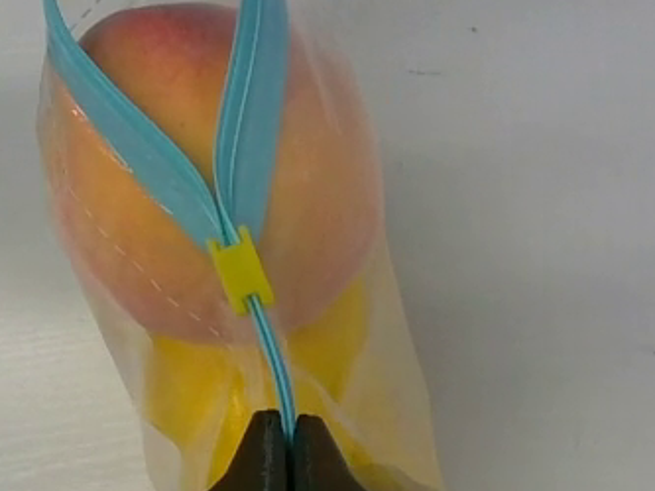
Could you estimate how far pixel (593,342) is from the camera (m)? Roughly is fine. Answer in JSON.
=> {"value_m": 0.31}
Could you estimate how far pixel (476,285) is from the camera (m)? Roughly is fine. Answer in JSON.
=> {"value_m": 0.31}
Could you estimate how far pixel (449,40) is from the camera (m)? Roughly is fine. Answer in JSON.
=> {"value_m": 0.35}
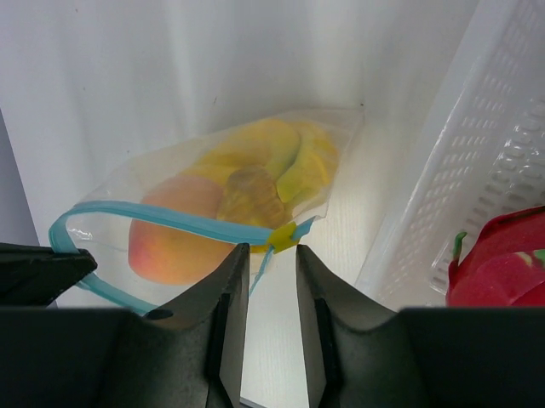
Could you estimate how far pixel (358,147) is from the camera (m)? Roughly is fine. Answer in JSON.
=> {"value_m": 0.28}
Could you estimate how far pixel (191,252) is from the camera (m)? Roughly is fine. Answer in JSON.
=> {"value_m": 0.21}
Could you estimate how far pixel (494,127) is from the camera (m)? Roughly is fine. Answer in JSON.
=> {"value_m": 0.21}
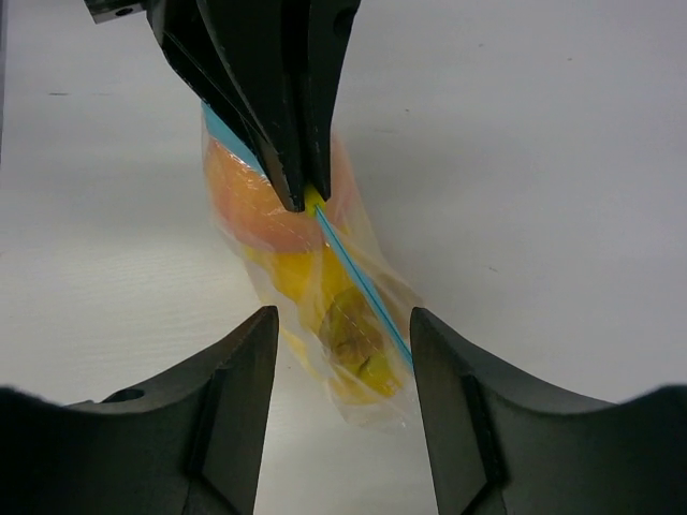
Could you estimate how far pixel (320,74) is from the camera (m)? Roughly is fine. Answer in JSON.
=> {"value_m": 0.13}
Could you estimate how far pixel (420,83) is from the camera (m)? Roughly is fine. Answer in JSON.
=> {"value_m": 0.39}
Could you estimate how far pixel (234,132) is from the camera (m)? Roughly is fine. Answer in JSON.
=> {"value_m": 0.17}
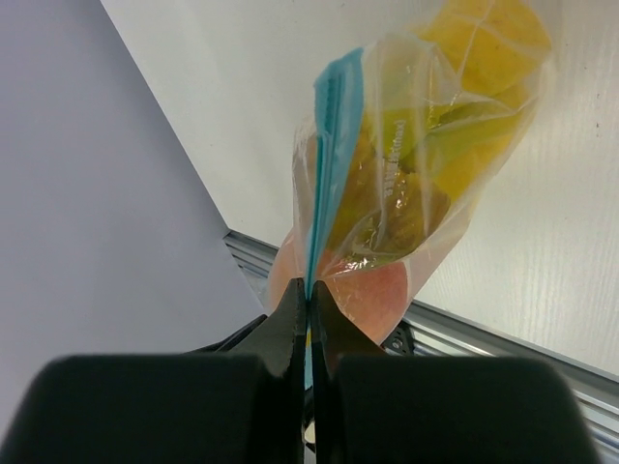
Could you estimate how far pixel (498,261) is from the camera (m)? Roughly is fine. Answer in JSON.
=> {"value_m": 0.31}
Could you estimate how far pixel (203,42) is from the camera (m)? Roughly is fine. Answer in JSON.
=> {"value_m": 0.38}
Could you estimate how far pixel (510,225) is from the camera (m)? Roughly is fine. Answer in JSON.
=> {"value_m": 0.28}
